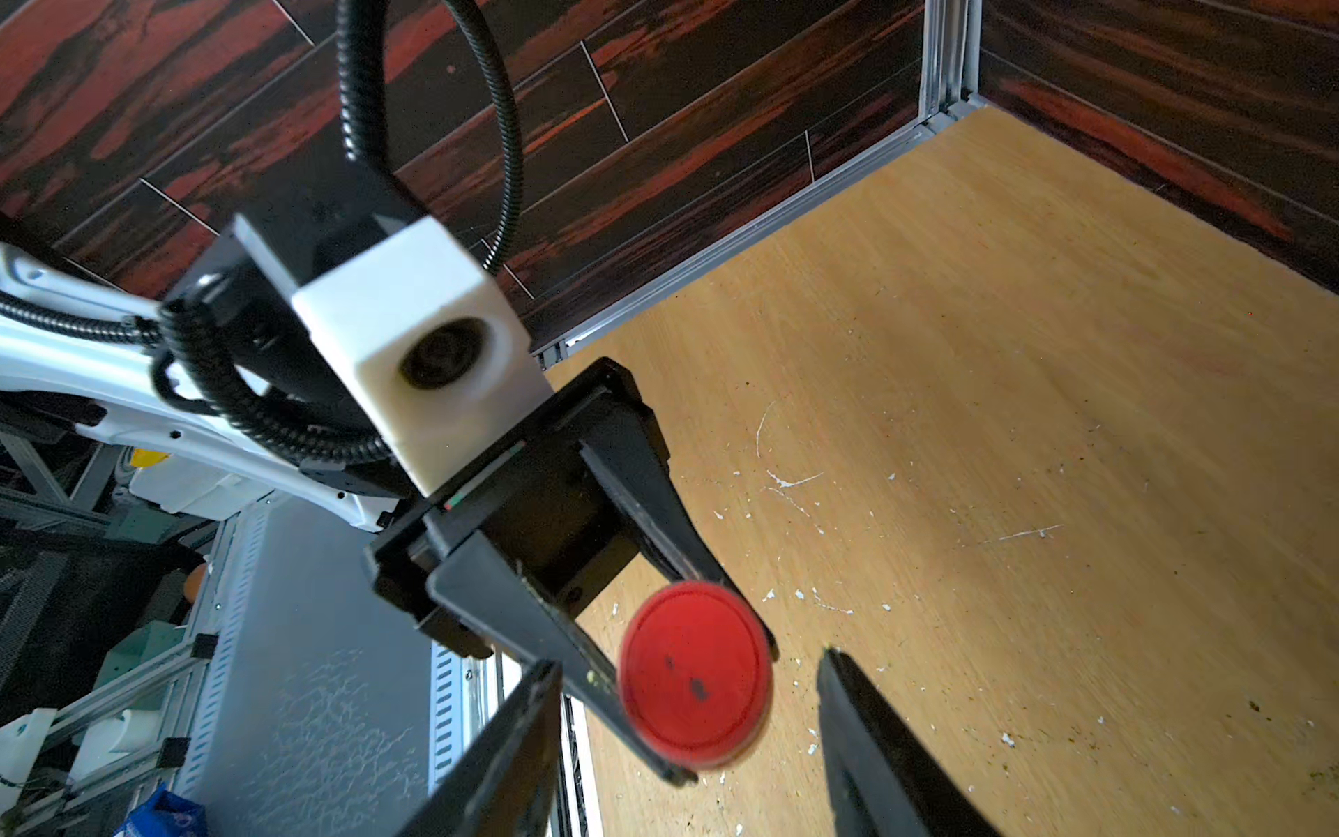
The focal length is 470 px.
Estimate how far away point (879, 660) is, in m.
0.36
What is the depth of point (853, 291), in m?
0.54
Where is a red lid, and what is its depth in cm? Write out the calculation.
Position in the image: (694, 664)
Edge pixels: (618, 674), (771, 674)
Apparent span = 771 - 618 = 153 px
Physical span: about 3.3 cm
Distance from the camera = focal length * physical span / apparent span = 470 * 3.3 / 153 = 10.1 cm
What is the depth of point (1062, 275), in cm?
45.0
